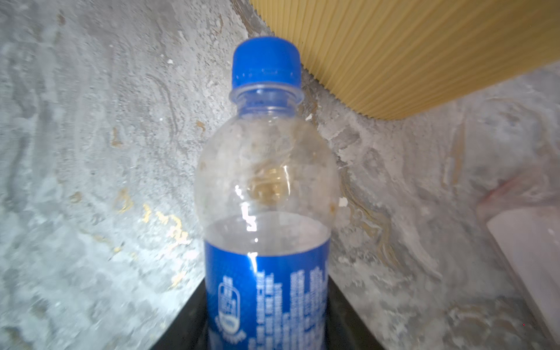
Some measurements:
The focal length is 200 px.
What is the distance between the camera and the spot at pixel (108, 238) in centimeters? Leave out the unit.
13.8
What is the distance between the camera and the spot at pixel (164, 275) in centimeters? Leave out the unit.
13.7
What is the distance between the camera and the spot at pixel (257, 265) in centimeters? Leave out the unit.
6.1
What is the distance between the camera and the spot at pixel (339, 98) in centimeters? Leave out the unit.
14.0
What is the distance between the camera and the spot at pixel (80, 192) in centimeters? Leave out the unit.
14.0
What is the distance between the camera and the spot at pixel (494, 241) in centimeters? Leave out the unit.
14.2
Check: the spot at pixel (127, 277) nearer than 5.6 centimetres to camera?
No
